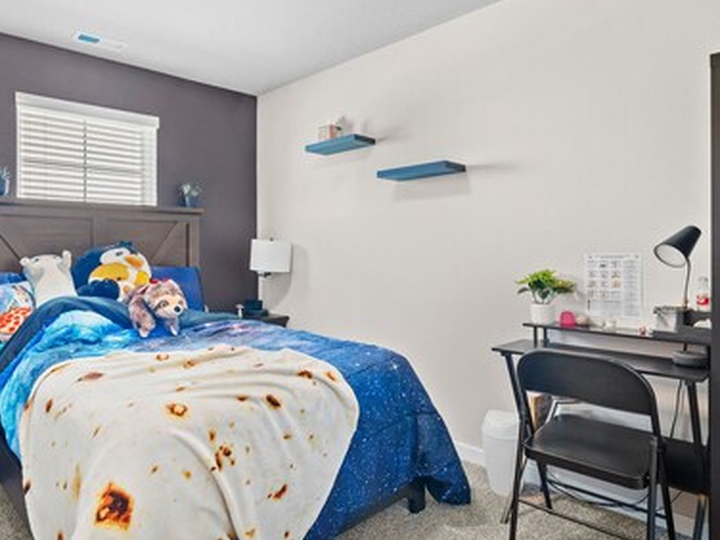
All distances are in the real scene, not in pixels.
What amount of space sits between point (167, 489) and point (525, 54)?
2.71 meters

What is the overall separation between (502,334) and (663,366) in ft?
3.03

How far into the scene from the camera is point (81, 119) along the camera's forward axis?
355 cm

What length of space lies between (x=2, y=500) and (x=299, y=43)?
10.0 feet

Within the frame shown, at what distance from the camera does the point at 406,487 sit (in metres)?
2.51

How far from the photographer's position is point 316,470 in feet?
6.42

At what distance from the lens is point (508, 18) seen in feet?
9.99

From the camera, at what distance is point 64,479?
1.59 m

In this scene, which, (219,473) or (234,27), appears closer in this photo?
(219,473)

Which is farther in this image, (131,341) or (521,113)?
(521,113)

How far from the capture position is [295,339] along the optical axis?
2651 mm

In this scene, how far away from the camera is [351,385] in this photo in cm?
220

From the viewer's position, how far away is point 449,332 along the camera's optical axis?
11.1 feet

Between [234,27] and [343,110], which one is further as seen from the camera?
[343,110]

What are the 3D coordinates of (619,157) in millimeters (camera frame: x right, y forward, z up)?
(1200, 2696, 534)

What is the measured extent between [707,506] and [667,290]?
0.85 meters

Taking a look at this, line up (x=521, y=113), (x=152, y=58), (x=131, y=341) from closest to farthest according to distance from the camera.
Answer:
(x=131, y=341) < (x=521, y=113) < (x=152, y=58)

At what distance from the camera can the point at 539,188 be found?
2.99m

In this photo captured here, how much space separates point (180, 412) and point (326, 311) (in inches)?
98.8

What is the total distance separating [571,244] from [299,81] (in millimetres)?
2476

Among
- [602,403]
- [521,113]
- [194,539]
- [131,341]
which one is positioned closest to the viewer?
[194,539]

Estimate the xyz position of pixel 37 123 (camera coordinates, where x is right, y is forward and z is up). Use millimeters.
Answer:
(-2132, 3344, 967)

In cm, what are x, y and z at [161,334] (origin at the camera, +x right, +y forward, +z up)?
(-101, 269, -32)
